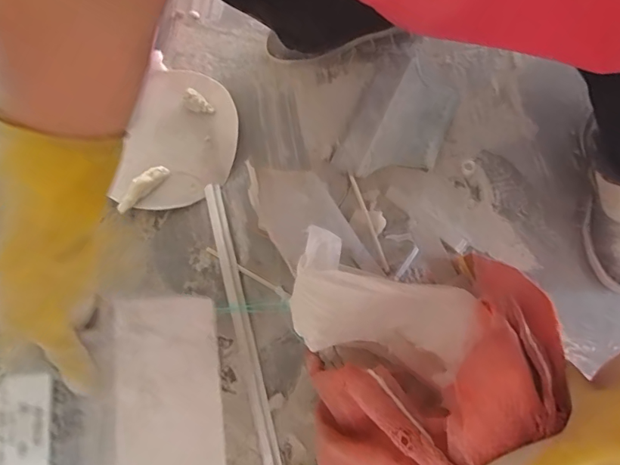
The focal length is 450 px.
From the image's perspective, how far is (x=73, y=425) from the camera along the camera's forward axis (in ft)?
1.238

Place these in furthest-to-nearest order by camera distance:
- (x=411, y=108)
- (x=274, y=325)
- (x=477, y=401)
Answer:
(x=411, y=108)
(x=274, y=325)
(x=477, y=401)

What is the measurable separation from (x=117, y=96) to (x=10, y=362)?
22.9 cm

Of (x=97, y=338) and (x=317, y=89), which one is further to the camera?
(x=317, y=89)

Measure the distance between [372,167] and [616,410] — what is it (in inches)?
16.17

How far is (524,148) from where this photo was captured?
1.934ft

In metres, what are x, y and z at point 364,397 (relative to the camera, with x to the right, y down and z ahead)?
(0.040, 0.121, 0.329)

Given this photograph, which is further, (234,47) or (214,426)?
(234,47)

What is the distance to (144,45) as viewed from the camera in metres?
0.317

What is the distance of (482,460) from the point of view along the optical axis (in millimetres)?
234

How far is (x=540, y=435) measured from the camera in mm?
231

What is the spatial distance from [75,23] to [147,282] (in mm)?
336

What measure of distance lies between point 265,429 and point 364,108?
42.1 cm

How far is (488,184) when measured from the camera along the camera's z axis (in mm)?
571

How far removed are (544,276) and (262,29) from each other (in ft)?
1.703

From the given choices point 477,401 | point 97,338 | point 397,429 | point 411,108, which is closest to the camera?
point 477,401

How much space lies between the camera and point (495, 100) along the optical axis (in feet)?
1.995

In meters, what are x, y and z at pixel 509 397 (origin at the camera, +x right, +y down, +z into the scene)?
(0.107, 0.088, 0.238)

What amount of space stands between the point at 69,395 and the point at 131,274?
19.0 centimetres

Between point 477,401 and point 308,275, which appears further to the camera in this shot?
point 308,275

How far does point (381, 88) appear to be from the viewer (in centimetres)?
62.0

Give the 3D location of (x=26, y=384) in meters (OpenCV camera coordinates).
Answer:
(-0.229, 0.123, 0.371)

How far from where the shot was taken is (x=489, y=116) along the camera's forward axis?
1.976 feet
